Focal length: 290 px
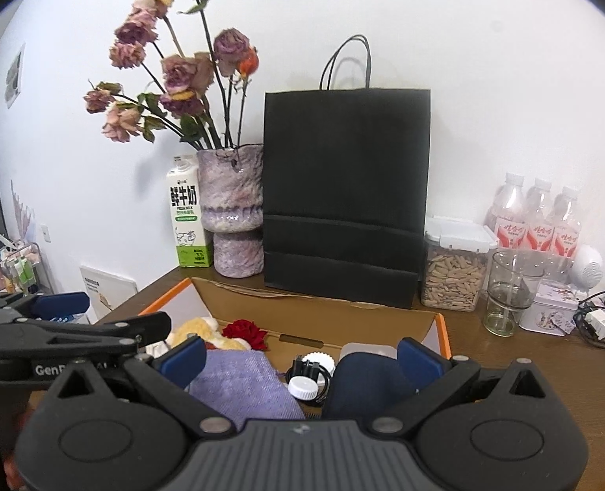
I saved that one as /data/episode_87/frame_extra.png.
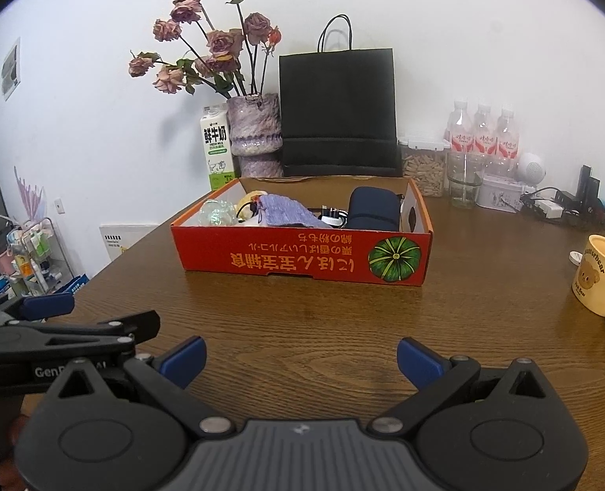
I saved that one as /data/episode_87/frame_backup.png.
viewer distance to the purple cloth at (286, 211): 16.9 inches
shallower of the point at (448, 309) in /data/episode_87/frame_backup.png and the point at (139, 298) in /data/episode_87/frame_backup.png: the point at (448, 309) in /data/episode_87/frame_backup.png
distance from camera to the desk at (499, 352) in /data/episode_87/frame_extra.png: 12.7 inches
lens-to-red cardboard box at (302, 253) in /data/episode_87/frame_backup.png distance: 13.6 inches
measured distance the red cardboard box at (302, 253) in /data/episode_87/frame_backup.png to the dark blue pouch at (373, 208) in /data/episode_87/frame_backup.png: 4.7 inches
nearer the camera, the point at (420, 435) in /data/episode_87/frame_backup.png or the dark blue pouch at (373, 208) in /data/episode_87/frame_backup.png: the point at (420, 435) in /data/episode_87/frame_backup.png
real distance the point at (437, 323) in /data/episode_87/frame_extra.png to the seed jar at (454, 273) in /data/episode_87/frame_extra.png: 5.9 inches
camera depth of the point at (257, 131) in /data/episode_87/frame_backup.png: 25.5 inches
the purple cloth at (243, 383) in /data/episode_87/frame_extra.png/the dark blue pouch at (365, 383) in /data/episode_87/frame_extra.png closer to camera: the dark blue pouch
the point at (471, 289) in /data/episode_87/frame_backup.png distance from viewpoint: 12.5 inches
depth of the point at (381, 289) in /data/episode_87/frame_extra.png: 17.6 inches
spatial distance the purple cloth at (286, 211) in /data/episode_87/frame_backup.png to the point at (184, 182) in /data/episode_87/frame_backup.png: 25.3 inches
